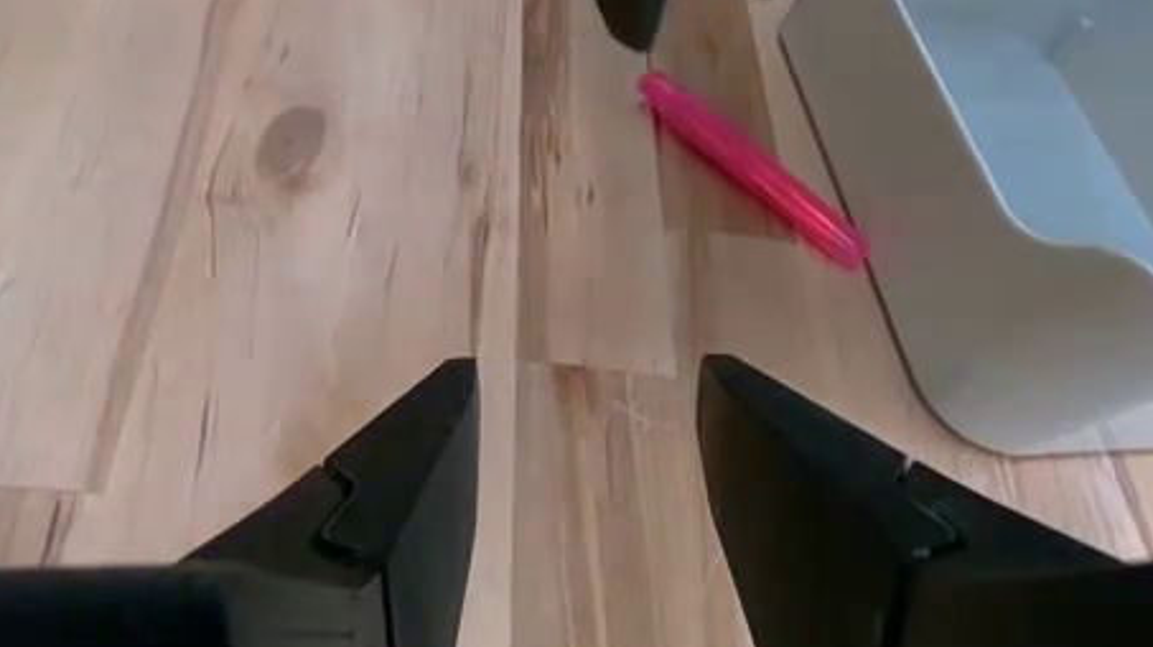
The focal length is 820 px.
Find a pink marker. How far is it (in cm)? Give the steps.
Position in the image: (716, 141)
Edges: (640, 79), (864, 260)
Apparent size = √((864 − 640)² + (260 − 79)²) = 288 px
True size ≈ 9.1 cm
Distance = focal length × true size ÷ apparent size = 820 × 9.1 ÷ 288 = 25.9 cm
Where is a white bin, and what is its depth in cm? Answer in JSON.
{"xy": [1055, 54], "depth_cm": 33.0}
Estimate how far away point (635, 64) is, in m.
0.283
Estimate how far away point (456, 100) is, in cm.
25.5
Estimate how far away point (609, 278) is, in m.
0.231
